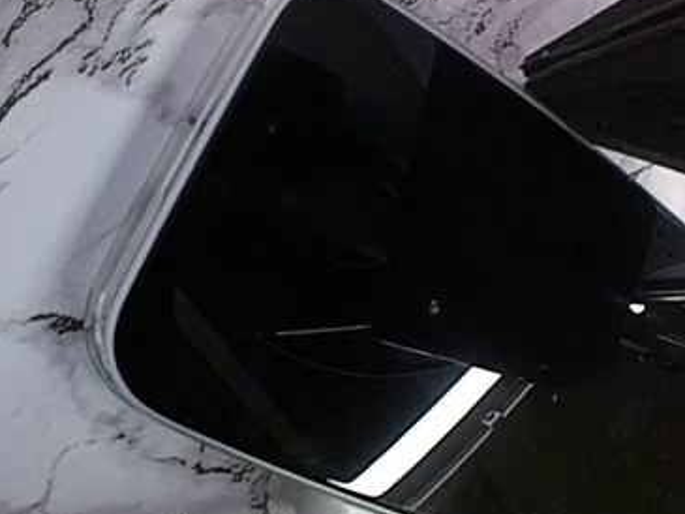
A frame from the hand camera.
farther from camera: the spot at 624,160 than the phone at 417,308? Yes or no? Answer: yes
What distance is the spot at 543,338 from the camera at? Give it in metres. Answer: 0.11 metres
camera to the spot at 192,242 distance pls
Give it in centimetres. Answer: 9 centimetres
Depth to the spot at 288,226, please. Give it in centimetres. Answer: 9 centimetres
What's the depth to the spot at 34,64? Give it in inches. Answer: 4 inches
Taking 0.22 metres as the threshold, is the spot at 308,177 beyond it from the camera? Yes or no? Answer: no
